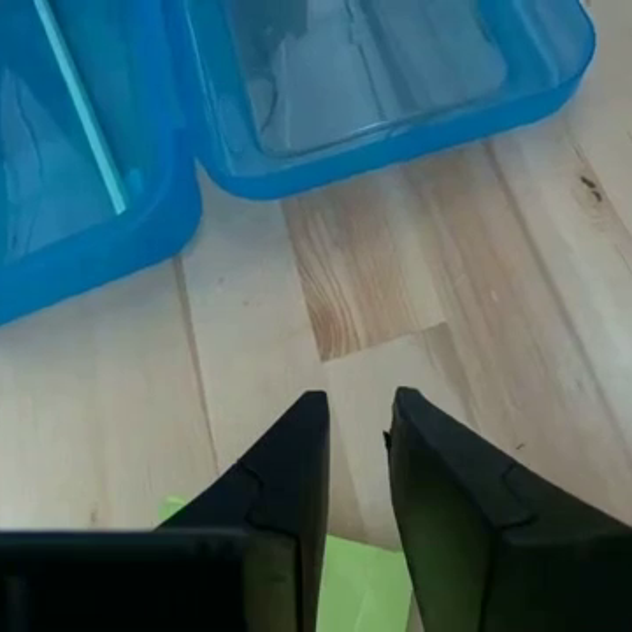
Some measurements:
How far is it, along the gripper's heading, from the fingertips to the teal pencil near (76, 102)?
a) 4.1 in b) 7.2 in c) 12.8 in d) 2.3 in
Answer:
b)
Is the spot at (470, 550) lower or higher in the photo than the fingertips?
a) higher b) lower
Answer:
b)
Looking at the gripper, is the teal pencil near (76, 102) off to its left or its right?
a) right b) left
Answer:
b)
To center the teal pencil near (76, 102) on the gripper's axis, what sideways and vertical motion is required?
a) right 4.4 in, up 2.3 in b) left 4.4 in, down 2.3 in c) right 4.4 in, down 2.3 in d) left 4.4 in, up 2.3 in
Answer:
d)
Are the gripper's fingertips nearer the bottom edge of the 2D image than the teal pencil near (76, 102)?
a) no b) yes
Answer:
b)
